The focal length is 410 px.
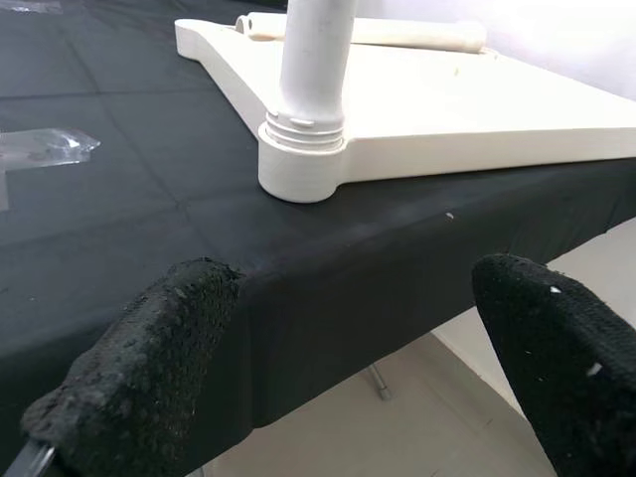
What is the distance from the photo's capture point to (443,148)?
10.23 inches

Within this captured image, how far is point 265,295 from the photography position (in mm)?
173

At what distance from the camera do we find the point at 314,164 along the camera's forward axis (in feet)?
0.684

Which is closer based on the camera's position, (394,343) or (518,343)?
(518,343)

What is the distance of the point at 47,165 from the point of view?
21.5cm

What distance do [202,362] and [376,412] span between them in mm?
824

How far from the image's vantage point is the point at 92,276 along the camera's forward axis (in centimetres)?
15.8

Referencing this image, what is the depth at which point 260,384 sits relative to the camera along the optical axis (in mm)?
192

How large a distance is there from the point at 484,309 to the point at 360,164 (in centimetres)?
15.5

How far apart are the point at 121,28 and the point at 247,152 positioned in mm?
350

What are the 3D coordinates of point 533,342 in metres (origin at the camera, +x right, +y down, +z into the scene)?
(0.039, 0.019, 0.075)

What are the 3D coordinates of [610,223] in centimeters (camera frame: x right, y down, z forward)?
(30.0, -1.7, 41.7)

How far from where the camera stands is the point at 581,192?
0.336 metres

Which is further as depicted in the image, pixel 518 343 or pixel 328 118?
pixel 328 118

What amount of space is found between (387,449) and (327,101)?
2.492 ft

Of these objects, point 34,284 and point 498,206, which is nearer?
point 34,284

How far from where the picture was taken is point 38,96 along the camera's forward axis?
0.921ft
